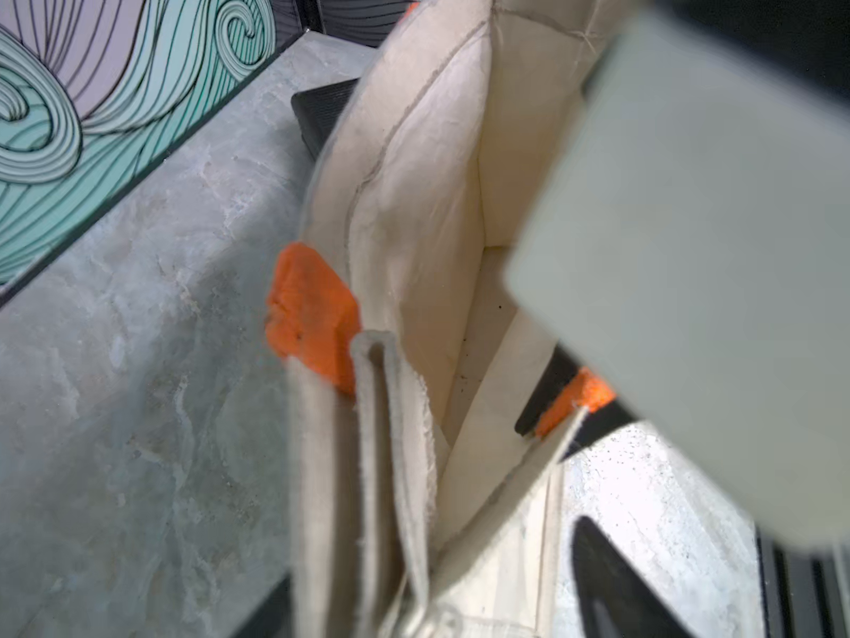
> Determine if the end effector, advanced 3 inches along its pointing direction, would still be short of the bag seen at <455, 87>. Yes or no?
yes
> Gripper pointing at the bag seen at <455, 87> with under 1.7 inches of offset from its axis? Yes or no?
no
